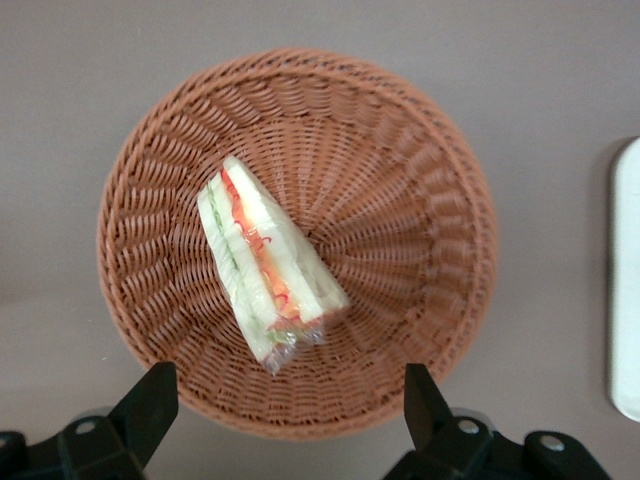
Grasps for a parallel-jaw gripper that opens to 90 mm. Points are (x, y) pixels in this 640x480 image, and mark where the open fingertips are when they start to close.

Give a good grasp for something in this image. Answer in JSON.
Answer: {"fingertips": [[216, 317], [327, 254]]}

